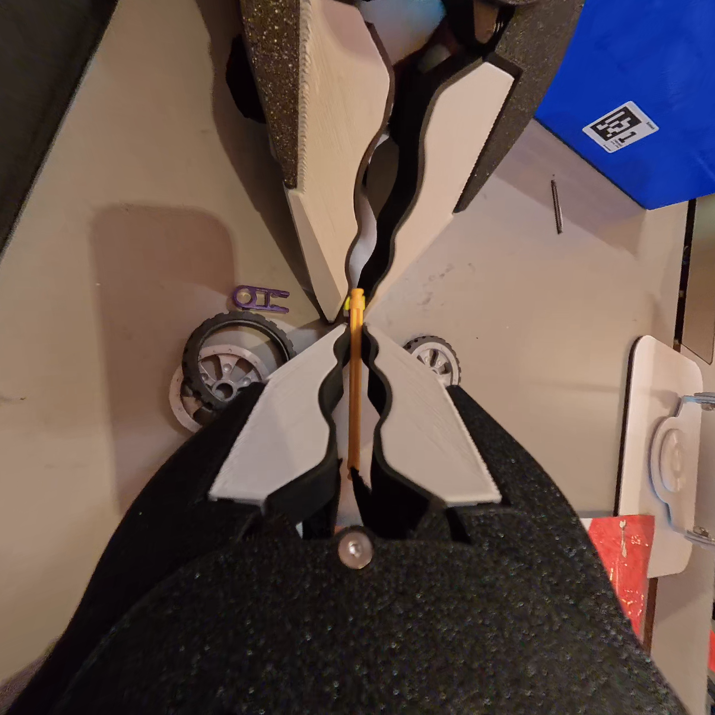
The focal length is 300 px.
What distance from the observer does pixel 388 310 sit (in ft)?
0.553

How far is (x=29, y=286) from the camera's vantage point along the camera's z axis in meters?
0.103

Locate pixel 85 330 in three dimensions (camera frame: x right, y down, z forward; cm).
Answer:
(-10.0, -1.0, 11.0)

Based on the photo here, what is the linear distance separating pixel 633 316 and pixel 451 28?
32.1 centimetres

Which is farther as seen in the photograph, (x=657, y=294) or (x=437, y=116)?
(x=657, y=294)

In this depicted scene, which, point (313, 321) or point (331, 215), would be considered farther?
point (313, 321)

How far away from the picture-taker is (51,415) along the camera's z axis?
0.345 feet

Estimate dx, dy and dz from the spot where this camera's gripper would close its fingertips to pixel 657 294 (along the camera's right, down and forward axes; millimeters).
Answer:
(314, -51, 163)

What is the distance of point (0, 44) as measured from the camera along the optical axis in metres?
0.089

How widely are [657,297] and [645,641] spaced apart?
34.2 centimetres

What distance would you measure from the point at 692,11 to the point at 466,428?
24.5cm

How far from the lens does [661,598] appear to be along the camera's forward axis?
30.8 cm

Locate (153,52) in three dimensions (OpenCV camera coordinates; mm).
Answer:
(-82, -123, 121)

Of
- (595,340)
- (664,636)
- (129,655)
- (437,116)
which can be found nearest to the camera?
(129,655)

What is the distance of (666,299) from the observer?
1.064 feet

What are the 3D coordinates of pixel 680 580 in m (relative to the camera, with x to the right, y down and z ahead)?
(0.353, 0.244, 0.328)

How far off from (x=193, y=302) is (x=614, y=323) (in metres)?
0.340

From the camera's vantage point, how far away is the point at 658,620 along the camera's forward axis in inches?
11.94

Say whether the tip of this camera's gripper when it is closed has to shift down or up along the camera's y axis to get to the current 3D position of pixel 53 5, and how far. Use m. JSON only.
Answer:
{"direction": "up", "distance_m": 0.099}

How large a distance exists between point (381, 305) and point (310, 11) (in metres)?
0.113

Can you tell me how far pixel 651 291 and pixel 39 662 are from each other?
0.491 m

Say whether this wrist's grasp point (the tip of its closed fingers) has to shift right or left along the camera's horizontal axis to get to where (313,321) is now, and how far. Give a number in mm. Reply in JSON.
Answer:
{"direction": "left", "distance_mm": 22}

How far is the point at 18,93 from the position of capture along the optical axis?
9.3 centimetres

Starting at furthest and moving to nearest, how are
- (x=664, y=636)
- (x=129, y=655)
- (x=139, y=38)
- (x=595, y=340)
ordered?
1. (x=664, y=636)
2. (x=595, y=340)
3. (x=139, y=38)
4. (x=129, y=655)

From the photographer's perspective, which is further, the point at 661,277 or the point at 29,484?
the point at 661,277

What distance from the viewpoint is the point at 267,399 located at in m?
0.089

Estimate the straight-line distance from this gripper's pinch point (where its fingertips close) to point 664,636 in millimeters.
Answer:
464
